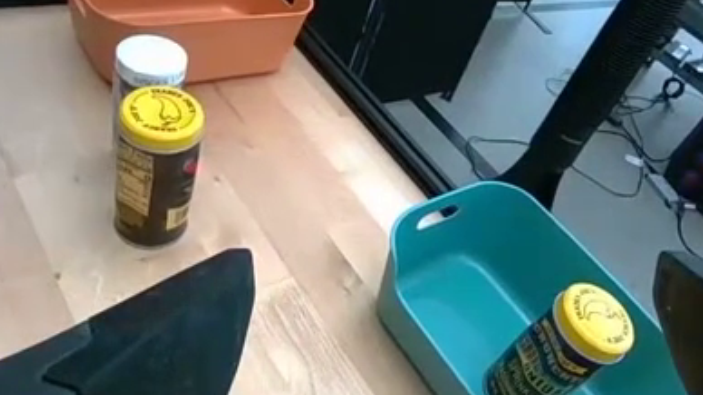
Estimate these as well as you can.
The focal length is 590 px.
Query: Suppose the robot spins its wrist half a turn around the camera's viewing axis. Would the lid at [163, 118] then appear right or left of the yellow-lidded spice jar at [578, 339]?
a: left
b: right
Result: b
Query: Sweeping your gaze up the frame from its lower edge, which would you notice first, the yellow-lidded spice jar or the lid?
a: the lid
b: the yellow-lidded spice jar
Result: b
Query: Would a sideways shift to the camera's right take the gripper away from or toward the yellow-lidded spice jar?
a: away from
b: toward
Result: b
